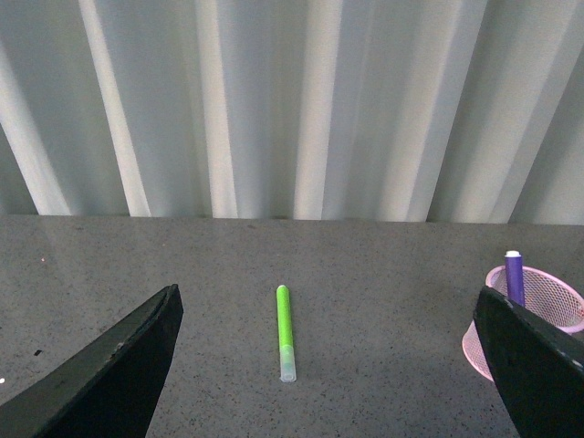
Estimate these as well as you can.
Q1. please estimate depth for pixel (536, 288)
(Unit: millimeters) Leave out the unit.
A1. 399

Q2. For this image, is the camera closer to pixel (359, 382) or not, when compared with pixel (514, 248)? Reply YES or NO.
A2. YES.

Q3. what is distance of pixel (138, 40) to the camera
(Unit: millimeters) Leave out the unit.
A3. 506

